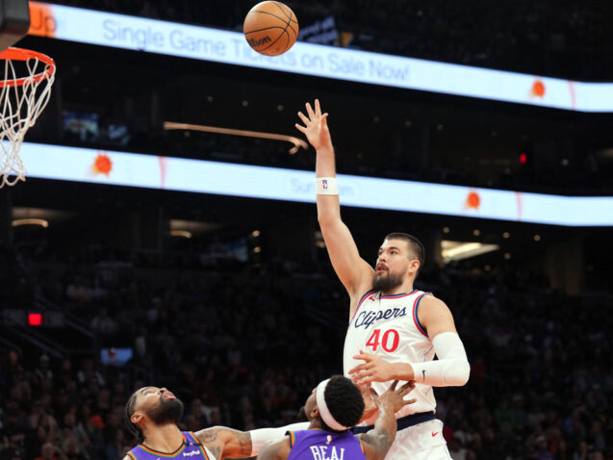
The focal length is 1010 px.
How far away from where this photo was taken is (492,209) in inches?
1097

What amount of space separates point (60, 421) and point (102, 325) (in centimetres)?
421

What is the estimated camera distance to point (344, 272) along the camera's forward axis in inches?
233

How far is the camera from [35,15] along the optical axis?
21.3 meters

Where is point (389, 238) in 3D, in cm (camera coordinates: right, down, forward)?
(46, 5, 563)

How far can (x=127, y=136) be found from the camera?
23953mm

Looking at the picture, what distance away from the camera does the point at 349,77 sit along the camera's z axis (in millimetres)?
25634

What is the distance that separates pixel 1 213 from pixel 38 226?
4885 millimetres

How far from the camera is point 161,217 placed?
2597 centimetres

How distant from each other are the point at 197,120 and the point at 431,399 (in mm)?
24865

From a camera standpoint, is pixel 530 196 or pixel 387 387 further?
pixel 530 196

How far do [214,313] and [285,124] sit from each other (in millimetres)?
11490

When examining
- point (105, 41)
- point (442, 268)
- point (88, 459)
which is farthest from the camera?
point (442, 268)

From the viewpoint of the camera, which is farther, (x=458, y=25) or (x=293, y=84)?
(x=458, y=25)

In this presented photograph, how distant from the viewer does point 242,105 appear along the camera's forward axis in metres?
28.2

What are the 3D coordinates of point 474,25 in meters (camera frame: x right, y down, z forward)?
(5.15, -6.25, 30.93)

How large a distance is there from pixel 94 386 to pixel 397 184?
13.6 meters

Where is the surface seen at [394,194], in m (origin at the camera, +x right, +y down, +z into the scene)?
(2.28, -0.91, 26.28)

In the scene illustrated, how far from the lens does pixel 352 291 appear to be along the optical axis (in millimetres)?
5971

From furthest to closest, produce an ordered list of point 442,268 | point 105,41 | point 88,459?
1. point 442,268
2. point 105,41
3. point 88,459

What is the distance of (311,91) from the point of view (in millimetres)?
26564

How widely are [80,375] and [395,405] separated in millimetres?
10866

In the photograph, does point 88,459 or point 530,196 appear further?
point 530,196
